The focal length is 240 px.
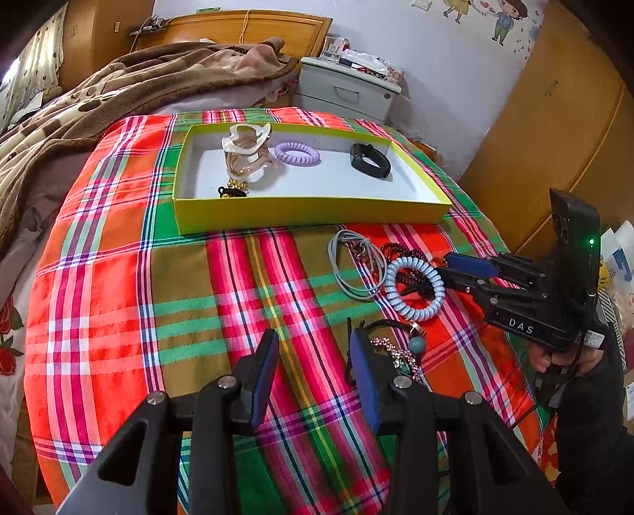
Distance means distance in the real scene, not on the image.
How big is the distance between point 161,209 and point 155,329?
10.9 centimetres

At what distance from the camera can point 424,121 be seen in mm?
1002

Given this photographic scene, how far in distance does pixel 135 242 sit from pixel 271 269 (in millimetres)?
109

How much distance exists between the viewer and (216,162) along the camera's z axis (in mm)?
230

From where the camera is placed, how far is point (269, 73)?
609 millimetres

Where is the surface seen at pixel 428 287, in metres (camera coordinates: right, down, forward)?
(0.096, 0.012, 0.186)

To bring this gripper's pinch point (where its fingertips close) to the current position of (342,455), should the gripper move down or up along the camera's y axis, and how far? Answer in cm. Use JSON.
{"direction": "down", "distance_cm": 6.8}

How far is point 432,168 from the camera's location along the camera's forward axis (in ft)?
1.225

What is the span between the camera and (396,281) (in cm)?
19.4

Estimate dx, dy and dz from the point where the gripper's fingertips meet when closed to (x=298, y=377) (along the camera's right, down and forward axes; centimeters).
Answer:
(-0.8, 2.6, 0.1)

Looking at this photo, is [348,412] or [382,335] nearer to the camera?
[348,412]

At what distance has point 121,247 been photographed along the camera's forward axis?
142 mm

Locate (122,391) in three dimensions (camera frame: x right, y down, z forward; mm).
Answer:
(-108, 67, 93)

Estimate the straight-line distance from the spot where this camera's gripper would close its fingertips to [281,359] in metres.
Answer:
0.025

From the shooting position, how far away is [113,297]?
0.396ft

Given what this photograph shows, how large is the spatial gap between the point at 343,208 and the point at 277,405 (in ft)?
0.507

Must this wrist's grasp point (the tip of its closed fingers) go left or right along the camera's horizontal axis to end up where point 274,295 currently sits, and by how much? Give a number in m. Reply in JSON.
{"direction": "left", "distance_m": 0.026}

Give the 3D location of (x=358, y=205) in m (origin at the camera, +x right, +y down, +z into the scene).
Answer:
(0.037, -0.056, 0.197)

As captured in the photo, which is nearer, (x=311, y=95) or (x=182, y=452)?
(x=182, y=452)

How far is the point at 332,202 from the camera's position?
0.186 meters

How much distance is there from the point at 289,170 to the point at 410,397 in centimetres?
24.0

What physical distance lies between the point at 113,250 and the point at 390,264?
218 millimetres

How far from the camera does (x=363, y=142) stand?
306mm

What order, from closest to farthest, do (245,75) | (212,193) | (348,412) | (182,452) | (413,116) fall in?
(182,452) → (348,412) → (212,193) → (245,75) → (413,116)

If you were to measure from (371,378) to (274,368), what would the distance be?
0.138 ft

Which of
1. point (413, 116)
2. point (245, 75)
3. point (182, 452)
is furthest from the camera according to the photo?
point (413, 116)
